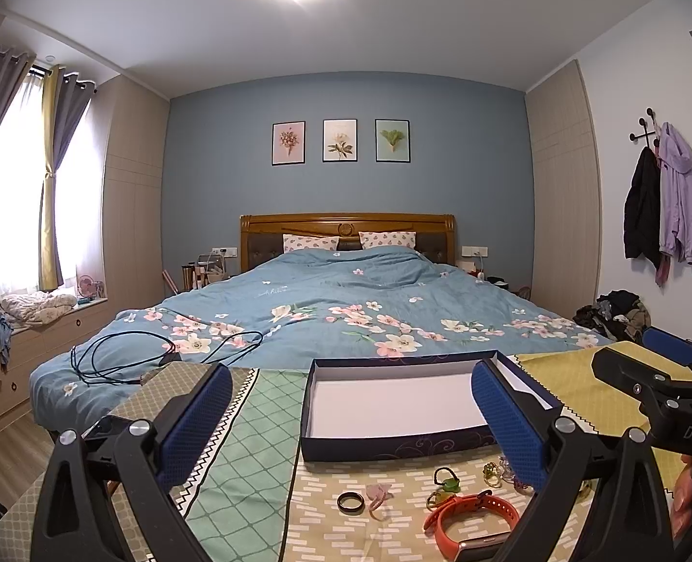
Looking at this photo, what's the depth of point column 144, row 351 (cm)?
66.0 cm.
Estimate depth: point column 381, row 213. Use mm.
2421 mm.
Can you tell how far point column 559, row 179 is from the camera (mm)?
1932 mm.
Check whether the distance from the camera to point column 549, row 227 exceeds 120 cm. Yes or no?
Yes.
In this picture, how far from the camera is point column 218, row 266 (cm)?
255.2 cm.
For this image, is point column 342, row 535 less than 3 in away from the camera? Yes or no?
No.
